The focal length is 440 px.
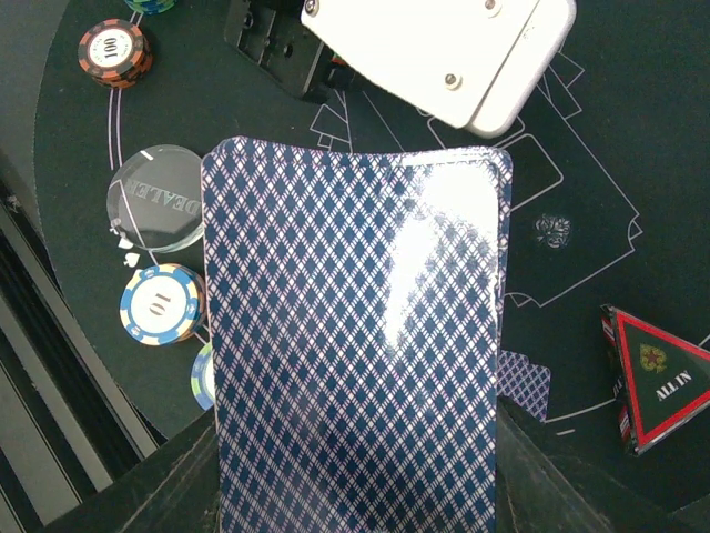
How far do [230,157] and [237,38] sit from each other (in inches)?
5.13

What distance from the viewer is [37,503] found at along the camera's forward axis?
214 mm

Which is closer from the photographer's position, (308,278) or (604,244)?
(308,278)

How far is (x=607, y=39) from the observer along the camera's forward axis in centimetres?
24.9

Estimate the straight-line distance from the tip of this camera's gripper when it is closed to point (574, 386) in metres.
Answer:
0.157

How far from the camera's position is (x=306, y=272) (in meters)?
0.082

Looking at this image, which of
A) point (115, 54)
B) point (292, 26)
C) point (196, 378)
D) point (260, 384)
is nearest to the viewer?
point (260, 384)

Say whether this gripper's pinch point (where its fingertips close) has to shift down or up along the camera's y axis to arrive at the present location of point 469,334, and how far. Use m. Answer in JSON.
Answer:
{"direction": "up", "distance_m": 0.021}

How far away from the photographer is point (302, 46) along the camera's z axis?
158 millimetres

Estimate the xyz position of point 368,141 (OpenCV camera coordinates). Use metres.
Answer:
(0.010, -0.071, 0.244)

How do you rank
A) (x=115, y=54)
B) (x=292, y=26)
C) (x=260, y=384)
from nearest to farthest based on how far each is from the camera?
(x=260, y=384)
(x=292, y=26)
(x=115, y=54)

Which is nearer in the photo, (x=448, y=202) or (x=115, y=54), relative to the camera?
(x=448, y=202)

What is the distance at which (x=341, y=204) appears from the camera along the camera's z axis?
0.274 feet

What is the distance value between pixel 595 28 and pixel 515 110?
0.619 ft

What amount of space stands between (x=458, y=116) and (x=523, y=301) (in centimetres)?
12.6

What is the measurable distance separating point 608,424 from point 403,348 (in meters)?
0.176

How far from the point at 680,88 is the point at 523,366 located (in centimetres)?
18.2

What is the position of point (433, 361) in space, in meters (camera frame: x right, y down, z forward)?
(0.016, 0.018, 0.082)

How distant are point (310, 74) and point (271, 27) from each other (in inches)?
1.21

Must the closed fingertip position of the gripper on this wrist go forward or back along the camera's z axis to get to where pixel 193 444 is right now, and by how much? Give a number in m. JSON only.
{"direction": "back", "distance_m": 0.025}

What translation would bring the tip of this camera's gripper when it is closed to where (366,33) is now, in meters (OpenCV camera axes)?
(0.002, -0.105, 0.037)

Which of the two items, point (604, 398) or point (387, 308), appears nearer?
point (387, 308)

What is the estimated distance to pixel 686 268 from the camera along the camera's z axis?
8.57 inches

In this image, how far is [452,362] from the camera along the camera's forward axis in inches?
3.24

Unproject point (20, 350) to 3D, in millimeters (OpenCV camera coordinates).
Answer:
(-179, 45, 232)

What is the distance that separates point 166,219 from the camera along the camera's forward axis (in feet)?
0.774

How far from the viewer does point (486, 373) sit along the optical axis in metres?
0.082
